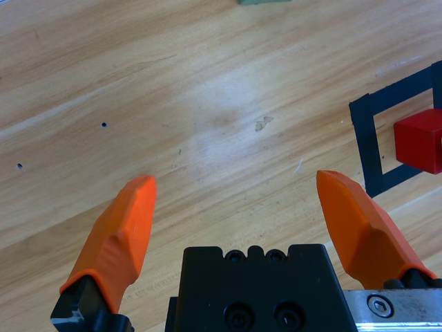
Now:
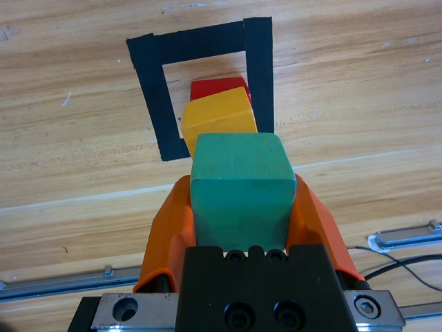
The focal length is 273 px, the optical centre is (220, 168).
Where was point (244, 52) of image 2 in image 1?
[431, 88]
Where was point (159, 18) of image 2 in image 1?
[373, 80]
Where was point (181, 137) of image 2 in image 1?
[383, 173]
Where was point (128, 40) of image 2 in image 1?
[350, 103]
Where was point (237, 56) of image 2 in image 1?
[426, 93]
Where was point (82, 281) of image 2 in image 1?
out of view
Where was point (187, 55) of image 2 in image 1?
[391, 103]
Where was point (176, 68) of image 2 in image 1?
[383, 115]
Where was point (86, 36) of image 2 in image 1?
[320, 108]
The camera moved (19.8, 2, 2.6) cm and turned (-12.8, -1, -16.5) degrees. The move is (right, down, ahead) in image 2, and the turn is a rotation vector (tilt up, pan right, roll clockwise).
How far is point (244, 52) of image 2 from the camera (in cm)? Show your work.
Match in image 1: (431, 88)
Lens distortion: small
With the camera's turn undone = (431, 88) rotated by (12.8, 1, 16.5) degrees = (478, 88)
Shift in x = 478 − 244 = 234 px
Pixels from centre = 478 − 220 = 258 px
Depth = (focal length × move right − pixels from centre × move ahead) / shift = (273 × 19.8 − 258 × 2.6) / 234 = (5405.4 − 670.8) / 234 = 4734.6 / 234 = 20.2 cm
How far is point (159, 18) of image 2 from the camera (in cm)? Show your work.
Match in image 1: (373, 80)
Lens distortion: small
With the camera's turn undone = (373, 80) rotated by (12.8, 1, 16.5) degrees = (422, 61)
Shift in x = 422 − 159 = 263 px
Pixels from centre = 422 − 220 = 202 px
Depth = (focal length × move right − pixels from centre × move ahead) / shift = (273 × 19.8 − 202 × 2.6) / 263 = (5405.4 − 525.2) / 263 = 4880.2 / 263 = 18.6 cm
